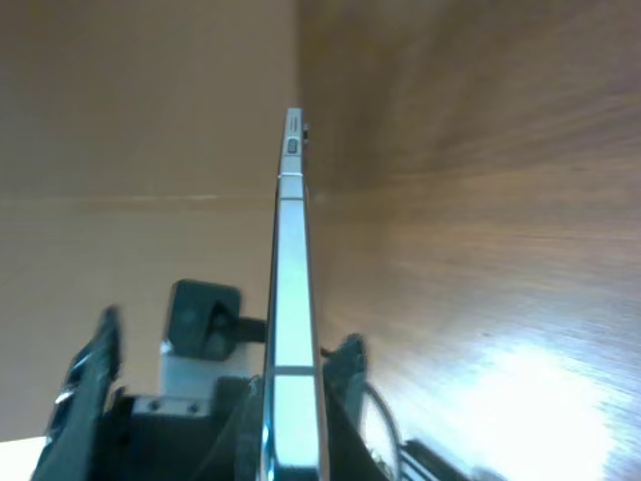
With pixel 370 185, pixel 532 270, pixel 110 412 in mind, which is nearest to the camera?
pixel 110 412

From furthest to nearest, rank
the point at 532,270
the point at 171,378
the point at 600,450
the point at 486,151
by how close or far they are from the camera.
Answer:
the point at 486,151
the point at 532,270
the point at 600,450
the point at 171,378

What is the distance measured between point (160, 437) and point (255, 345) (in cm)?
8.2

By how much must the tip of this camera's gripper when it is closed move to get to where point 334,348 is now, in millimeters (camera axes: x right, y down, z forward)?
(29, 152, 662)

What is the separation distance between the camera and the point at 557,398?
13.77 inches

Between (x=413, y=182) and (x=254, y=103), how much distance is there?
43.4 centimetres

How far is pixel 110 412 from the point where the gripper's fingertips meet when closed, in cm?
16.0

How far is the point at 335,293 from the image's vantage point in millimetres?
736

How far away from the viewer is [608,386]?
1.019 feet

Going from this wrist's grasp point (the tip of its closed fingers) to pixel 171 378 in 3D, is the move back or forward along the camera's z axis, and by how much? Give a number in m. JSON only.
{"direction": "forward", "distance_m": 0.152}

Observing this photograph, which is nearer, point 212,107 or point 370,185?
point 370,185

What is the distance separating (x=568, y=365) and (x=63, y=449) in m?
0.340

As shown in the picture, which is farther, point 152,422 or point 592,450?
point 592,450

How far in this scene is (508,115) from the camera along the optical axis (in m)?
0.381

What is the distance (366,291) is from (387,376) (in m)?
0.120

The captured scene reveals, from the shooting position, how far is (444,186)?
0.464m

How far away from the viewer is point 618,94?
0.966 feet

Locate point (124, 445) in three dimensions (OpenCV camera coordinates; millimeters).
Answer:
(-92, 97, 199)

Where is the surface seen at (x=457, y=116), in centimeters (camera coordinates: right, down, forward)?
(13.7, -12.4, 44.0)

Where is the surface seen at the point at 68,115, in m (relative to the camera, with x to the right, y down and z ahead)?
(-0.432, -0.215, 0.719)

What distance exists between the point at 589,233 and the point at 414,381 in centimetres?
28.9

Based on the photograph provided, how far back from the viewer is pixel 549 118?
34.4 centimetres

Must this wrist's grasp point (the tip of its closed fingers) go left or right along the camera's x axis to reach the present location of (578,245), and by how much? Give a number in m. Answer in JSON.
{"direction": "right", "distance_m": 0.195}

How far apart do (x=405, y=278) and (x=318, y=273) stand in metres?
0.284

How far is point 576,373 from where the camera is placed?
1.091ft

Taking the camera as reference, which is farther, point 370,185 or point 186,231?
point 186,231

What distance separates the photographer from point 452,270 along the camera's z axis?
45.9 centimetres
